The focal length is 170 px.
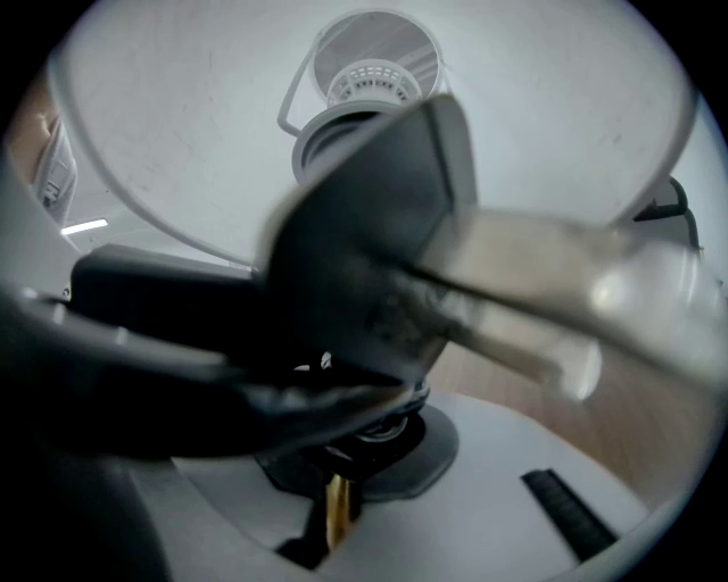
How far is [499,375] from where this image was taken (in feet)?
0.69

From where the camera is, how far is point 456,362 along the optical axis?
0.949 ft

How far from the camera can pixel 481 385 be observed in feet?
0.68
